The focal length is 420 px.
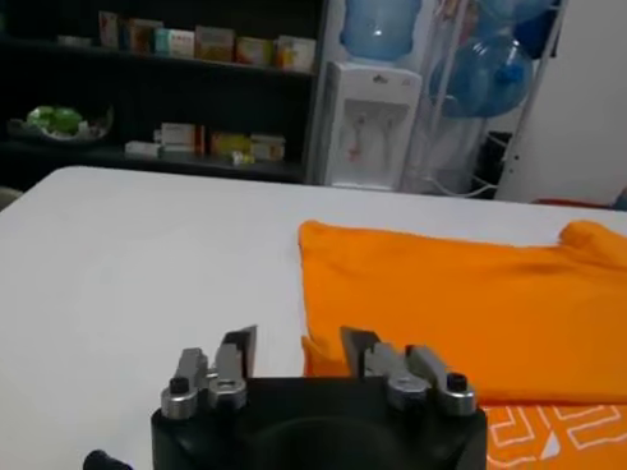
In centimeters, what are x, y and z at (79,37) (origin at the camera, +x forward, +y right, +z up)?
(154.2, -89.2, 75.2)

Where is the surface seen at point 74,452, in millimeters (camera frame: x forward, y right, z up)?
(206, -124, -113)

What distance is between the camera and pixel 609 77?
6.257 feet

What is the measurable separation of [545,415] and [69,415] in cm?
29.0

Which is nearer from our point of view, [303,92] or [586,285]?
[586,285]

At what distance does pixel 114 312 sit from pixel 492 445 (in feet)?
0.88

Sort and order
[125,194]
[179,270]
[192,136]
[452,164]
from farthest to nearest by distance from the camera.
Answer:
[452,164] → [192,136] → [125,194] → [179,270]

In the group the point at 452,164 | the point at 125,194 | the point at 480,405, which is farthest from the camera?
the point at 452,164

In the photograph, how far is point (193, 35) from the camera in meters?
1.57

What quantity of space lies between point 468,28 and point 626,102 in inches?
37.56

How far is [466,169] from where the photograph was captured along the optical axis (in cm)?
200.5

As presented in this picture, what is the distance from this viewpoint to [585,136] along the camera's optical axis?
2.01m

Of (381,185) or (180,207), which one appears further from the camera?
(381,185)

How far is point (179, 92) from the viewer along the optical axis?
5.751 ft

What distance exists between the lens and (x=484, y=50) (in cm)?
150.5

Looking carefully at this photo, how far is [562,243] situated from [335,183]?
1135 mm

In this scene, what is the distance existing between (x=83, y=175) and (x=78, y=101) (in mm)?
1459

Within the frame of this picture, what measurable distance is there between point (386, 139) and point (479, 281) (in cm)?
121.7

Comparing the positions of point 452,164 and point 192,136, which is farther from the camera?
point 452,164

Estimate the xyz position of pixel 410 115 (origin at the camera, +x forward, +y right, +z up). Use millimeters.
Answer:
(1532, 341, 423)

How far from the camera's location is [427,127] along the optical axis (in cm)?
180.4

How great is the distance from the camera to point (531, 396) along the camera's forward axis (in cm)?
28.5

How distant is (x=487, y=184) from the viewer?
1.83 metres
